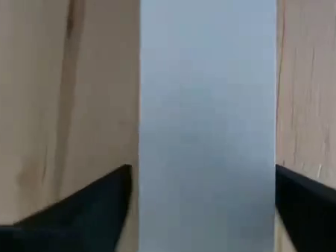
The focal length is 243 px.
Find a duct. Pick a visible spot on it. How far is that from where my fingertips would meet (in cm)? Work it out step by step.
Where the fingertips would meet: pixel (202, 176), depth: about 10.9 cm
Duct: pixel (206, 112), depth: about 9.3 cm
Forward = object depth - fingertip depth = 9.3 - 10.9 = -1.6 cm
Right of the fingertips: about 0.0 cm
Down from the fingertips: about -2.7 cm
Total distance = sqrt(forward^2 + right^2 + down^2) = sqrt((-1.6)^2 + 0.0^2 + (-2.7)^2) = 3.1 cm
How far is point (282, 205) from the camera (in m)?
0.094
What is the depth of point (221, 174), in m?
0.093
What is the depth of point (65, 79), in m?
0.136
